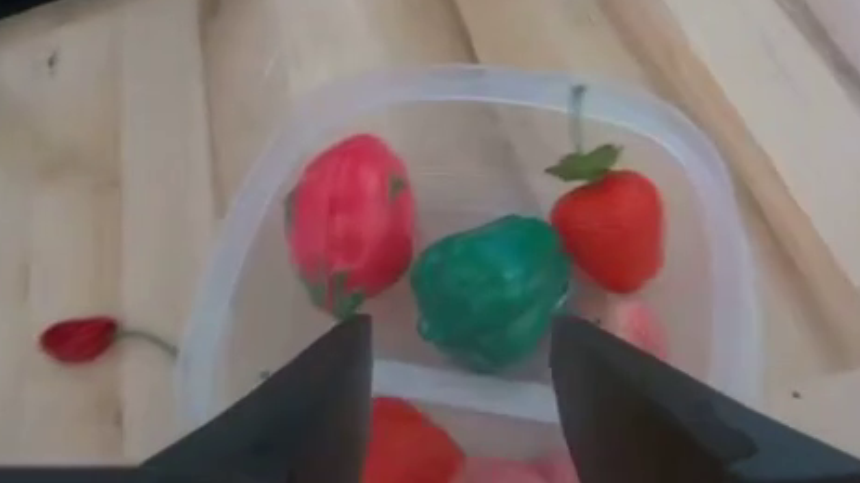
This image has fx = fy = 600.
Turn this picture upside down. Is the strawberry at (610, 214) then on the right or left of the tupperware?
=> Left
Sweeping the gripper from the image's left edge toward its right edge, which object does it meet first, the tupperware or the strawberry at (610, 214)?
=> The tupperware
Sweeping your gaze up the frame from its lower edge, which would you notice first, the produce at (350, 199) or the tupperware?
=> The produce
